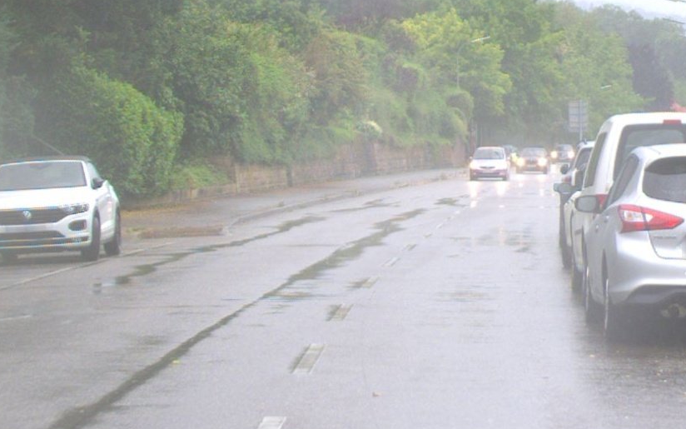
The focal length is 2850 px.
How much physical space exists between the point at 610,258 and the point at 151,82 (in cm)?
4036

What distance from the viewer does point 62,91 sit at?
209 ft

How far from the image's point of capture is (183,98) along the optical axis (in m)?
68.1

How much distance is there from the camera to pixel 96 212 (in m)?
39.9

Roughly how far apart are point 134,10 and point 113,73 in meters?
2.71

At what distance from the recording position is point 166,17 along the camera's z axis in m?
67.9

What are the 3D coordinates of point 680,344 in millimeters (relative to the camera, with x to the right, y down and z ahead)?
(2485, 949, 20998)

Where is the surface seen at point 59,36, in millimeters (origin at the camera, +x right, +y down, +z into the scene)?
(-6238, -3896, 62845)

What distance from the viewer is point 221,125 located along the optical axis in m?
71.4

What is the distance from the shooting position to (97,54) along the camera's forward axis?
209 ft

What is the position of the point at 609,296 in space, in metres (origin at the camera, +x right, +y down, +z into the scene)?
(2.29, 0.69, 24.41)

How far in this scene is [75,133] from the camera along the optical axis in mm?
63745

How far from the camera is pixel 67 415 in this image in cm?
1561

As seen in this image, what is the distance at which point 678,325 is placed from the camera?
21.1 metres
